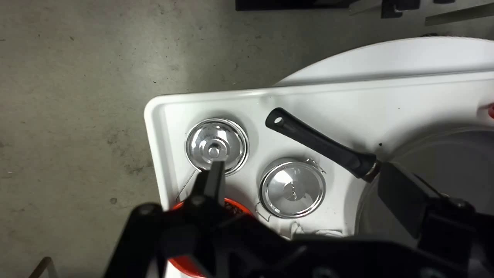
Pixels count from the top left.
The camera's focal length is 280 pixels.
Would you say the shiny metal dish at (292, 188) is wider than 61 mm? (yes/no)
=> Yes.
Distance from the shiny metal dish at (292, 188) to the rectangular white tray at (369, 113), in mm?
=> Roughly 168 mm.
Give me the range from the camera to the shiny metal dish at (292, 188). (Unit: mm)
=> Roughly 442 mm.
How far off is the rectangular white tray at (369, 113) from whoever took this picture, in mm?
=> Roughly 442 mm.
